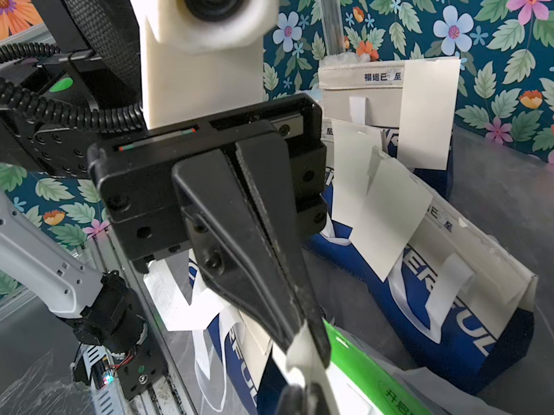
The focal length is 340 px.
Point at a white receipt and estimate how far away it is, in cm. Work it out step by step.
Pixel: (432, 77)
Endpoints: (400, 109), (453, 115)
Span in pixels = √((453 − 400)² + (115 − 109)²) = 53 px
Actual span ≈ 7.0 cm
Depth = focal length × actual span / span in pixels = 340 × 7.0 / 53 = 44.9 cm
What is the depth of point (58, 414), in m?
0.562
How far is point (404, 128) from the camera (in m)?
0.492
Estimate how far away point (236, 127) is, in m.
0.137
